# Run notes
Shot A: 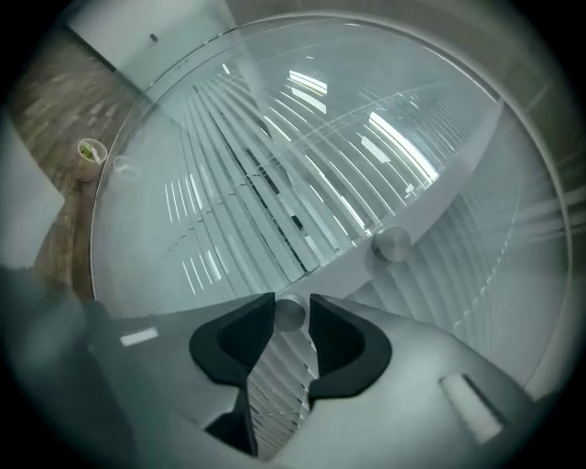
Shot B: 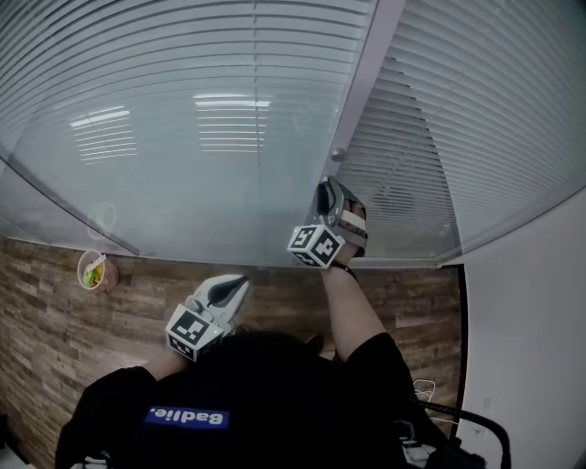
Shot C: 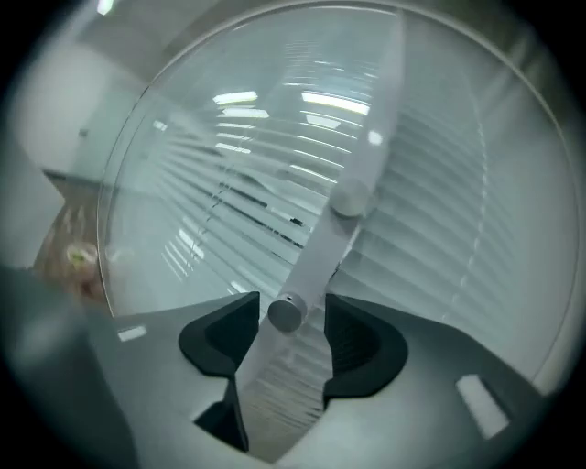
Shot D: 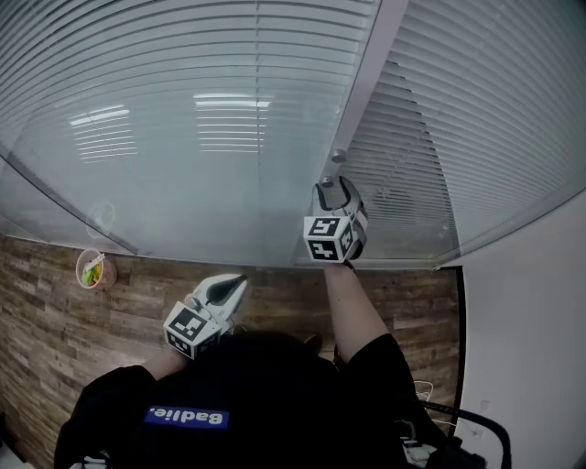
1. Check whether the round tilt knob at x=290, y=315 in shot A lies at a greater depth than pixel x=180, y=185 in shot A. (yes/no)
No.
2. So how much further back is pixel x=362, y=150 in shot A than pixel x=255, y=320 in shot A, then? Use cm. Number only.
7.4
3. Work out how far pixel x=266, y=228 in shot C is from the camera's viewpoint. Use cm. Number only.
16.3
